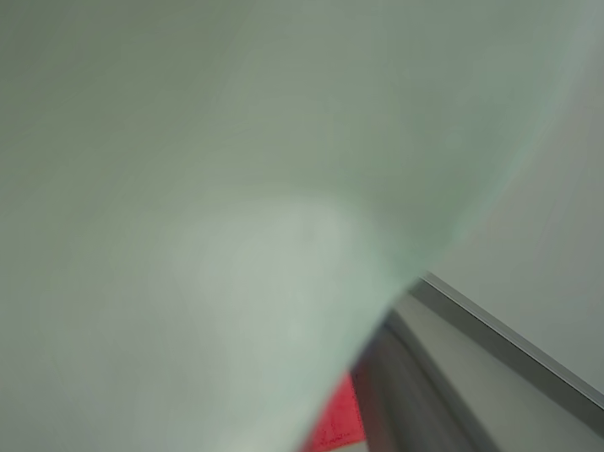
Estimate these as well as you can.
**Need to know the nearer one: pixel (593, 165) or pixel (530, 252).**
Pixel (593, 165)

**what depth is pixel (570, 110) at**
~0.485 meters

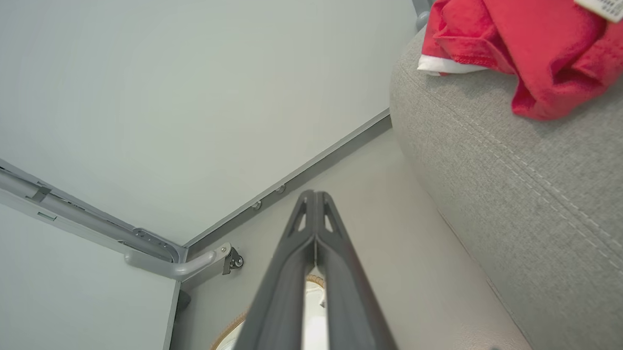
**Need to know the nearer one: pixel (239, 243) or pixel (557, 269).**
Pixel (557, 269)

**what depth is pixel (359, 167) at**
~0.723 meters

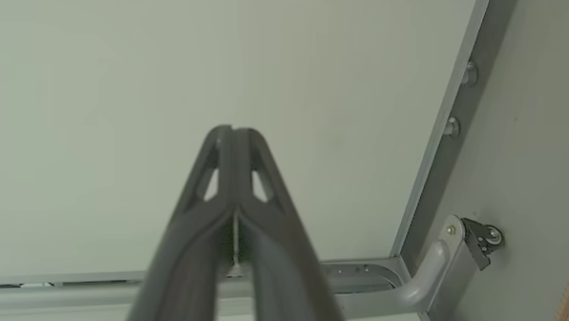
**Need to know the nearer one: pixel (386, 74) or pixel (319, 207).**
Pixel (386, 74)

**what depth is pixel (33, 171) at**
~0.708 meters

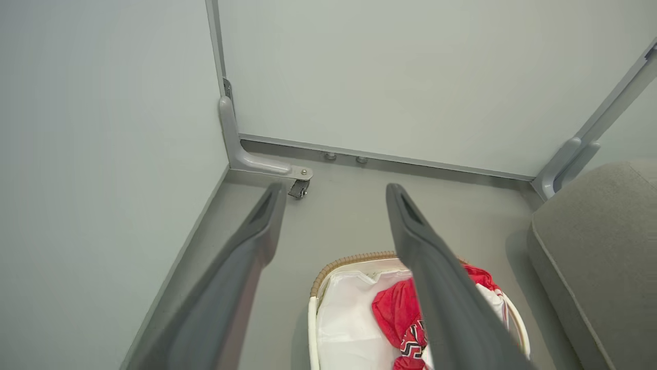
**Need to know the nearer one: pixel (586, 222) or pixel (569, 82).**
Pixel (586, 222)

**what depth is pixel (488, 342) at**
~0.052 meters

